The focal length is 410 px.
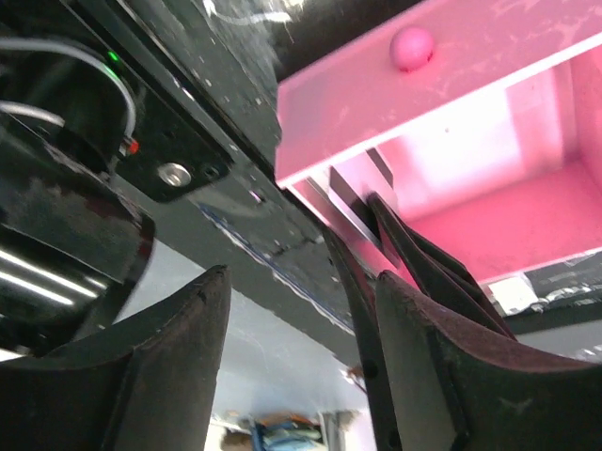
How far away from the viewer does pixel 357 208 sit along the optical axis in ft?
0.683

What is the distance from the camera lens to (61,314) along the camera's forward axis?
0.460 ft

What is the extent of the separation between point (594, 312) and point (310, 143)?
482 millimetres

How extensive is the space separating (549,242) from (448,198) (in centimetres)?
7.7

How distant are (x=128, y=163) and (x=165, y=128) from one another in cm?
4.1

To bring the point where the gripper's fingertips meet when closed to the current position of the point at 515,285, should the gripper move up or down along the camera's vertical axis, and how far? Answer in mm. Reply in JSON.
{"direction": "down", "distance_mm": 40}

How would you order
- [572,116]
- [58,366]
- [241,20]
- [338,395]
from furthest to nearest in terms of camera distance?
1. [338,395]
2. [572,116]
3. [241,20]
4. [58,366]

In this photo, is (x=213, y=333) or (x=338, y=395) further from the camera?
(x=338, y=395)

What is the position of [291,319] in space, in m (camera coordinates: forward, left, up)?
(0.490, 0.012, -0.114)

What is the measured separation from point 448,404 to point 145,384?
0.057 metres

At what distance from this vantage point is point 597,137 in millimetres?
219

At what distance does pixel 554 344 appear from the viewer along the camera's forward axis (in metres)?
0.535

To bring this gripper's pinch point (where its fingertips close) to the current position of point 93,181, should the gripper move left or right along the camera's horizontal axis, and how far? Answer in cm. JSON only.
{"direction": "left", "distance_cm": 7.7}

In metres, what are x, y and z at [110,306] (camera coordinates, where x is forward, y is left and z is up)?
(0.153, 0.072, -0.031)

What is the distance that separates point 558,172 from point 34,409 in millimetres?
322

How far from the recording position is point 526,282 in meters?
0.406

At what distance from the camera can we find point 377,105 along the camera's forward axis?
0.173 metres

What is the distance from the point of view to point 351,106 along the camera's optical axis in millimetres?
182

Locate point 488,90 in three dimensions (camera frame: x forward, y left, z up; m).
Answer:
(0.146, -0.068, 0.049)

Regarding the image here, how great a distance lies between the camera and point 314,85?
8.18 inches

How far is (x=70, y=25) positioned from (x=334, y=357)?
0.528 m

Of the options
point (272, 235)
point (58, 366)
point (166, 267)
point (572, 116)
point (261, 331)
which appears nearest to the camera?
point (58, 366)

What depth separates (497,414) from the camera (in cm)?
5.6

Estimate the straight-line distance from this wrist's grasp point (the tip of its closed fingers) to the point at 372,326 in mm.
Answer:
67

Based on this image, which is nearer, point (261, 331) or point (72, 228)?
point (72, 228)

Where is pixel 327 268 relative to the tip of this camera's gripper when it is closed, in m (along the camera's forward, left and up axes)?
(0.255, -0.027, -0.023)

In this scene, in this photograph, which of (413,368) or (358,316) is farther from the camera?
(358,316)
